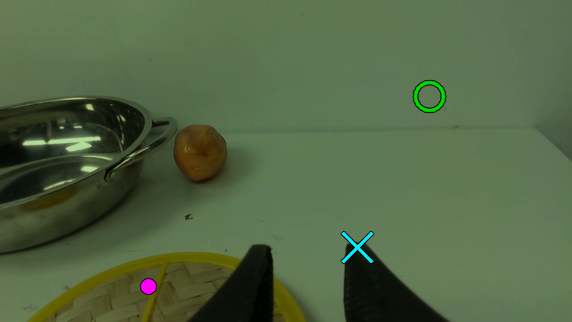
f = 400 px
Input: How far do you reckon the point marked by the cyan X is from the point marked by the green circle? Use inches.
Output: 19.1 inches
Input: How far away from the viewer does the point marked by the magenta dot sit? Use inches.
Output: 11.9 inches
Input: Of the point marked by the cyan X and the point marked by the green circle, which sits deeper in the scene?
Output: the point marked by the green circle
